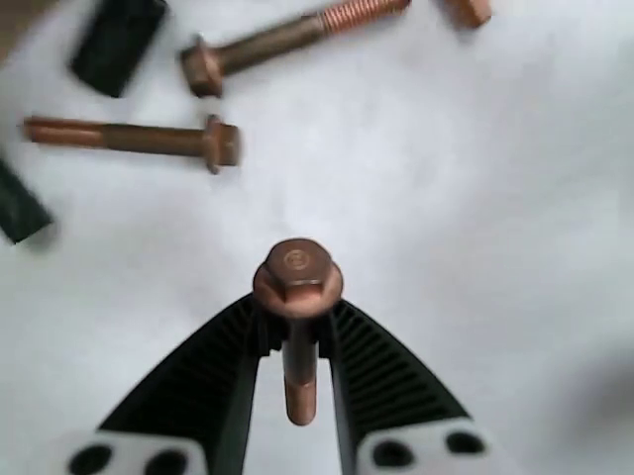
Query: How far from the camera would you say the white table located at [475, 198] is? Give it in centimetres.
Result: approximately 17.2cm
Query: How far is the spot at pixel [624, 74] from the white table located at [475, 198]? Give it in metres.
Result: approximately 0.063m
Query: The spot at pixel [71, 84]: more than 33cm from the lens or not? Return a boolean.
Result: false
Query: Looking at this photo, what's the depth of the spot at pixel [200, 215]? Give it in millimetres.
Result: approximately 175mm
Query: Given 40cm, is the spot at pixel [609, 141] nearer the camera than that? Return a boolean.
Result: true
